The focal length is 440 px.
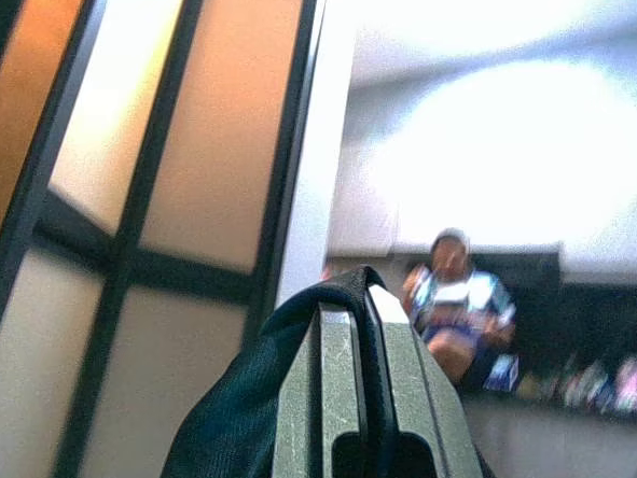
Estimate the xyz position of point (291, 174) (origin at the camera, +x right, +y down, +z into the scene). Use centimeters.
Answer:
(-6.4, -15.1, 103.3)

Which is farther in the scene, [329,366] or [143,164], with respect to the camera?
[143,164]

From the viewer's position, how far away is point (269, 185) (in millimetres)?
1006

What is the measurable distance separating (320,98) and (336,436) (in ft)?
4.016

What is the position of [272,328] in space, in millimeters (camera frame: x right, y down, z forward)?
(-12, 23, 110)

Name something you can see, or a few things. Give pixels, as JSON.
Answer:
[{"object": "blurred seated person", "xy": [454, 310]}]

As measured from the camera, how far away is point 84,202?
2.457 ft

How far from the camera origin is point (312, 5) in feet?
3.609

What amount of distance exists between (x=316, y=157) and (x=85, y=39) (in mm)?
650

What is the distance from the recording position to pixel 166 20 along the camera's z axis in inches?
35.16

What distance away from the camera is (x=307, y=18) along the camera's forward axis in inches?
42.62

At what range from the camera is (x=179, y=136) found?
35.82 inches

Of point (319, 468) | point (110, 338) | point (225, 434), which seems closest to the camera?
point (319, 468)

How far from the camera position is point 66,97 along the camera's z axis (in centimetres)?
58.1

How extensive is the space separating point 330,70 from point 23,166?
3.044 feet

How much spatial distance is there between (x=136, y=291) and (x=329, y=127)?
2.289 ft

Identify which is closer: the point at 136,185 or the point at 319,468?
the point at 319,468

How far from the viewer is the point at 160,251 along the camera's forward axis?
0.867m
